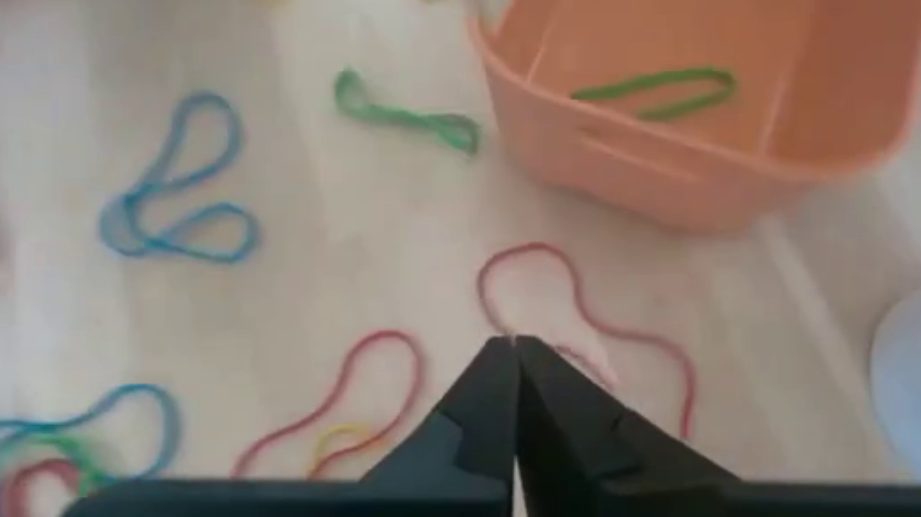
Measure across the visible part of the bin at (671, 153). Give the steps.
True span: about 13.2 cm
Edge pixels: (491, 95), (914, 95)
Apparent span = 914 - 491 = 423 px
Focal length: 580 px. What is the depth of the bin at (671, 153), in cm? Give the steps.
Distance = focal length * true span / apparent span = 580 * 13.2 / 423 = 18.1 cm
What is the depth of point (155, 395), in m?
0.24
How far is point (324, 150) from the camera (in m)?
0.27
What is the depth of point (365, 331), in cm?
24.3
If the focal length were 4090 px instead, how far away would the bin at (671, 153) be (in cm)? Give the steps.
Distance = focal length * true span / apparent span = 4090 * 13.2 / 423 = 127.6 cm
